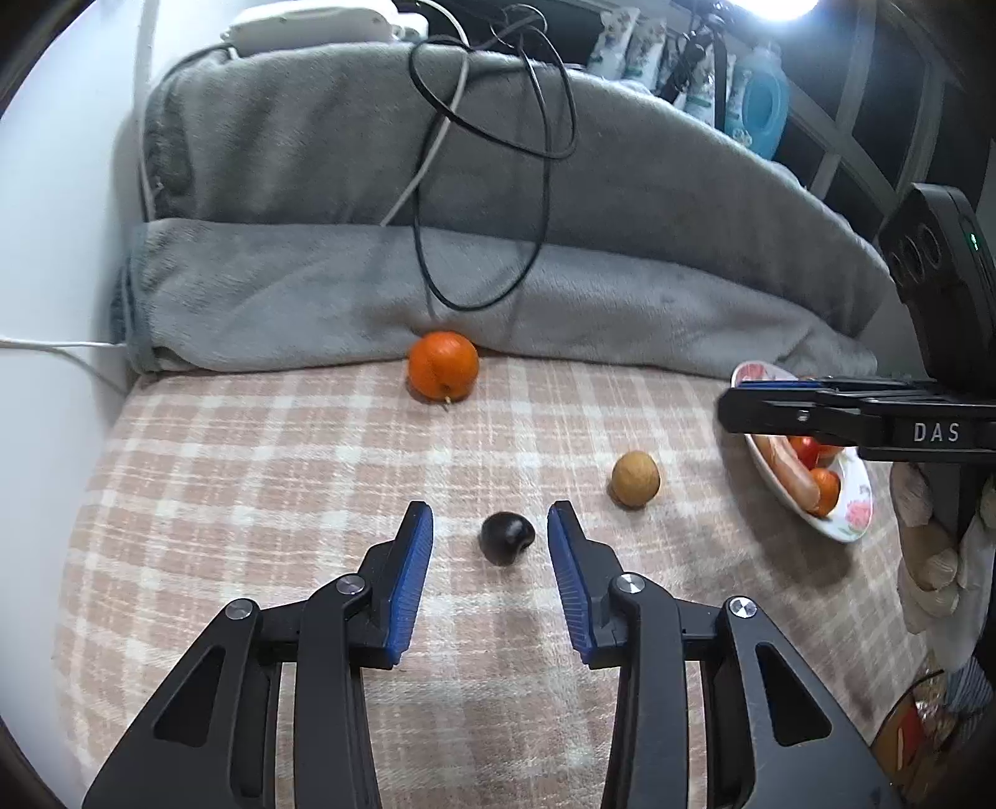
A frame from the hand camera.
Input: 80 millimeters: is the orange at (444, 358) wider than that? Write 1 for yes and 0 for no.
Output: 0
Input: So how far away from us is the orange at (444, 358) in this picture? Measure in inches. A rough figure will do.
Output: approx. 8 inches
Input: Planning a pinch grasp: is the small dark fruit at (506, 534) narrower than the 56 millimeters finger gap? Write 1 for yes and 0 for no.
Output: 1
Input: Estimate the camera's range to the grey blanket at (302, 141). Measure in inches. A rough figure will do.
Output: approx. 7 inches
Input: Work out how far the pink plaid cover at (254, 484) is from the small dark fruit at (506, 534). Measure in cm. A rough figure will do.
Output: approx. 13 centimeters
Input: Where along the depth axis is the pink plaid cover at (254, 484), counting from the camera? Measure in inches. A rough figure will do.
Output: approx. 6 inches
